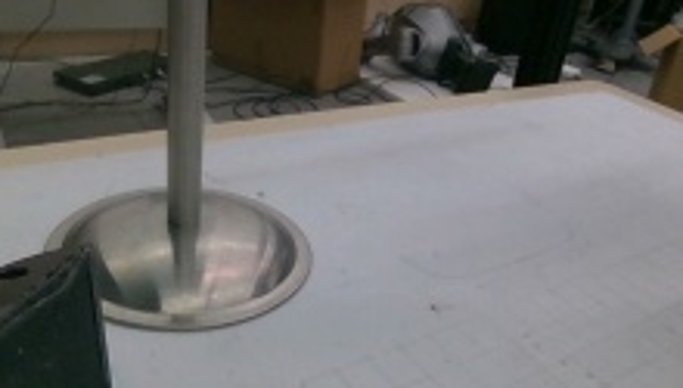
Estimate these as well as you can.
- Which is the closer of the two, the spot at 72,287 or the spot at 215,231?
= spot at 72,287
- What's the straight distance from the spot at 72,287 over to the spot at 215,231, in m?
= 0.33
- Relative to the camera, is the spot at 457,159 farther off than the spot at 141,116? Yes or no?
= No
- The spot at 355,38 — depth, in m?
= 2.52
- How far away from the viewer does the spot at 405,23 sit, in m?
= 2.72
